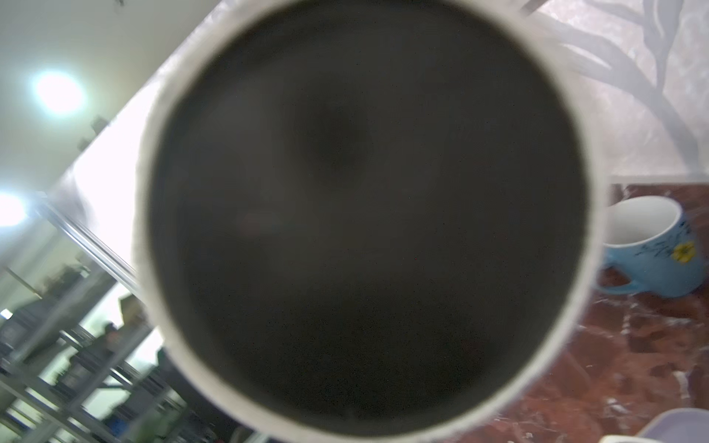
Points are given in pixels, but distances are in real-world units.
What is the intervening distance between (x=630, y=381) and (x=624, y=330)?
6.4cm

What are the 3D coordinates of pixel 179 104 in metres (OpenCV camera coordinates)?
(-0.037, -0.025, 0.056)

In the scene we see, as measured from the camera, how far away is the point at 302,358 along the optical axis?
0.071m

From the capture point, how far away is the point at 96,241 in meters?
0.720

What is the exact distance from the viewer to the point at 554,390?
340mm

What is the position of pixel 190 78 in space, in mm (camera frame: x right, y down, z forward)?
(-34, -30, 55)

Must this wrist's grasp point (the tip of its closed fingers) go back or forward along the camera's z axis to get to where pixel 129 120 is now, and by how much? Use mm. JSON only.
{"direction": "forward", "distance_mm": 600}

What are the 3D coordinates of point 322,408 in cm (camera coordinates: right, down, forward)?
(-0.6, 4.6, 6.6)

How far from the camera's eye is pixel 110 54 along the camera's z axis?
5.078 feet

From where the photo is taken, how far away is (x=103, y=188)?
71.0 centimetres

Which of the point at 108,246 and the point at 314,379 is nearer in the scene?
the point at 314,379

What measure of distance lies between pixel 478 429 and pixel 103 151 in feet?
3.439

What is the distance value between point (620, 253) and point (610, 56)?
0.314 metres

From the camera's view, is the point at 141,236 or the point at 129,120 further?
the point at 129,120

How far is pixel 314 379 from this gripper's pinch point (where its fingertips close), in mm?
27

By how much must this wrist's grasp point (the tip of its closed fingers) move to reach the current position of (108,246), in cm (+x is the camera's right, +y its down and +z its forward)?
(-69.3, 1.2, 63.8)

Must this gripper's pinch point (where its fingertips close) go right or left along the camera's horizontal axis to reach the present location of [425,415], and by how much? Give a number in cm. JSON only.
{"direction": "right", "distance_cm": 2.1}

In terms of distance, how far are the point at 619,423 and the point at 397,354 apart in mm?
399

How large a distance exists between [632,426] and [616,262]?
0.169m

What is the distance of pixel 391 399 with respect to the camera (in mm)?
70

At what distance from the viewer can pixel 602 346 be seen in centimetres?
33.5

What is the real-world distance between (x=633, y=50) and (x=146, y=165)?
621 mm

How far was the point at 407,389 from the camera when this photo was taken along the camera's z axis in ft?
0.210

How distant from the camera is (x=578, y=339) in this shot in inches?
14.18

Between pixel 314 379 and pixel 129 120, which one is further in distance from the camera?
pixel 129 120
